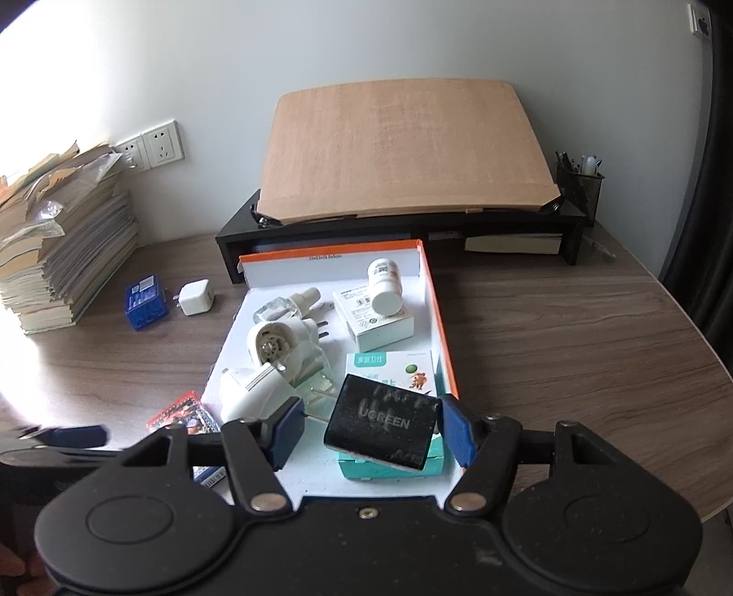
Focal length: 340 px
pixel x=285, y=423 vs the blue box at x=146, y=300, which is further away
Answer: The blue box at x=146, y=300
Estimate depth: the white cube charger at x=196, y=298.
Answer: Roughly 39.3 centimeters
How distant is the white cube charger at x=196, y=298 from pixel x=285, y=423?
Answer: Roughly 34.8 centimeters
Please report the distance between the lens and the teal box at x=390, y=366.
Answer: Roughly 26.4 centimeters
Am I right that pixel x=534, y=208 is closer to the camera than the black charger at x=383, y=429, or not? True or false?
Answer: False
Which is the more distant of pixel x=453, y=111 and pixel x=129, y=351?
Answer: Pixel x=453, y=111
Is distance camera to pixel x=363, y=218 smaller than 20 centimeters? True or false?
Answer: False
